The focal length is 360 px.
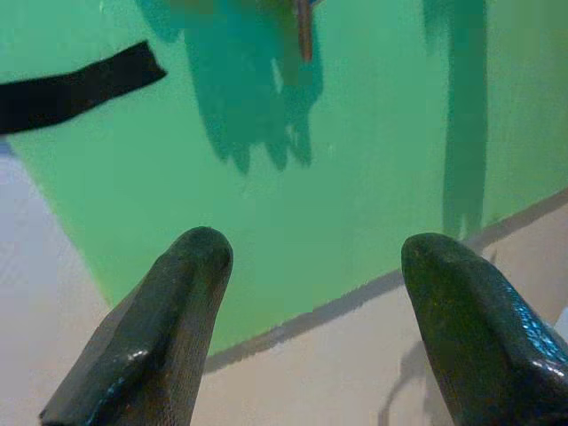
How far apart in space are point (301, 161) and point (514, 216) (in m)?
0.257

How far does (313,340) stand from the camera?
0.961 ft

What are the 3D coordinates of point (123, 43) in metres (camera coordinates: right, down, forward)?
(-0.063, -0.067, 0.137)

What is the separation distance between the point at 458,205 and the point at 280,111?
0.574 feet

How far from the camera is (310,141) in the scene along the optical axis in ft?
0.630

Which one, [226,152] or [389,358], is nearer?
[226,152]

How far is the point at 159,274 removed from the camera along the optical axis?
0.072m

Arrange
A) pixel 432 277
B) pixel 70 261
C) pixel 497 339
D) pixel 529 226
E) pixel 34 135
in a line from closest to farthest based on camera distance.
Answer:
1. pixel 497 339
2. pixel 432 277
3. pixel 34 135
4. pixel 70 261
5. pixel 529 226

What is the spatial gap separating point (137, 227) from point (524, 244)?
39.1cm

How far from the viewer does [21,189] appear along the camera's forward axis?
14.7 cm

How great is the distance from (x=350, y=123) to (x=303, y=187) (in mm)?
44

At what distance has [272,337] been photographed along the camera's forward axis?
0.870ft

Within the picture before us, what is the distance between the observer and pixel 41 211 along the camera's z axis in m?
0.154

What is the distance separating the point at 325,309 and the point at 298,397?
0.107 meters

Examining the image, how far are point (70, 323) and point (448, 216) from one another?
26.1 cm

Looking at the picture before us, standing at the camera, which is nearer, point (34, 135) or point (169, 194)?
point (34, 135)

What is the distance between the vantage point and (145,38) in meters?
0.139

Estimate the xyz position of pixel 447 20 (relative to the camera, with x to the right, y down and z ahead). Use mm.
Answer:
(88, -107, 196)

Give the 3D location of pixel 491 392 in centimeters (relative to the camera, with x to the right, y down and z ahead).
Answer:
(3.6, 3.1, 6.3)

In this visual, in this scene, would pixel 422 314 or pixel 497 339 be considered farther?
pixel 422 314

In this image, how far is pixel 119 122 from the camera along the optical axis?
150mm

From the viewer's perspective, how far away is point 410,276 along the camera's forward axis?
0.320 ft

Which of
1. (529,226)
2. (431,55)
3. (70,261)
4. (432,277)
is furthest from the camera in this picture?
(529,226)
